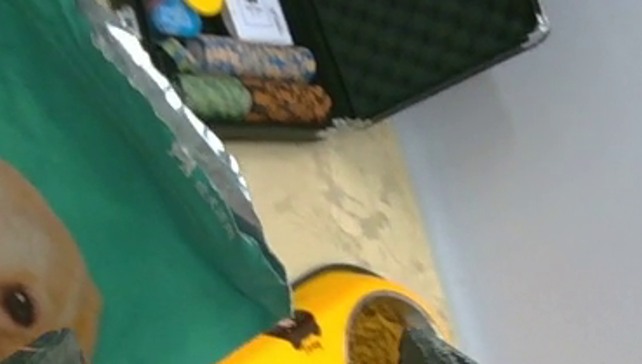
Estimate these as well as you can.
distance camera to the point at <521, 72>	819 millimetres
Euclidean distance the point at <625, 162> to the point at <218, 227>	632 millimetres
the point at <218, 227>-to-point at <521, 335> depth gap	600 millimetres
